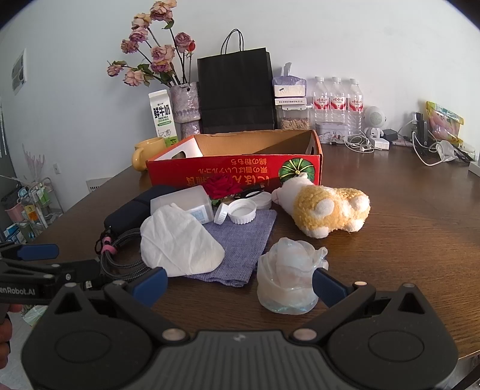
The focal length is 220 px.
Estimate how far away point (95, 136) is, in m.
1.02
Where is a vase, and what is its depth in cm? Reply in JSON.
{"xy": [184, 95], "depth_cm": 69.2}
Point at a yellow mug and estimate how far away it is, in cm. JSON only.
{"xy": [149, 148], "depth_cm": 57.3}
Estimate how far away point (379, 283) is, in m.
0.19
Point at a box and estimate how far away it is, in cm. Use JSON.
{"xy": [254, 156], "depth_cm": 34.7}
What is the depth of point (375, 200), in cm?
32.8
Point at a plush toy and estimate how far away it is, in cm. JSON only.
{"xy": [319, 210], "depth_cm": 23.4}
